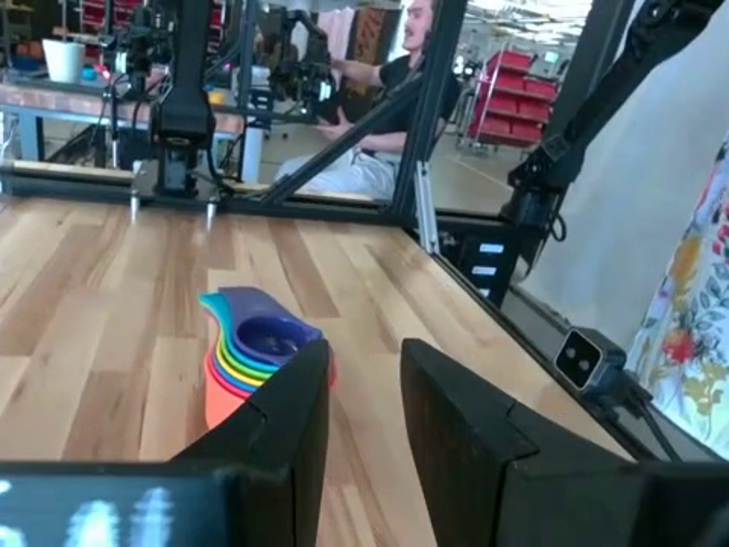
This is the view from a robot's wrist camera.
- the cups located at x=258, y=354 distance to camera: 29.3 centimetres
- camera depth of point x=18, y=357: 34.7 centimetres
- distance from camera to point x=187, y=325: 43.4 centimetres
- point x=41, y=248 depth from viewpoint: 51.1 centimetres
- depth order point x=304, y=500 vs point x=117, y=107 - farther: Point x=117, y=107
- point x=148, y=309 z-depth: 44.7 centimetres
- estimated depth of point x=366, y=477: 31.8 centimetres
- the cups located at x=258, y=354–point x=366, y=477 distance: 10.9 centimetres
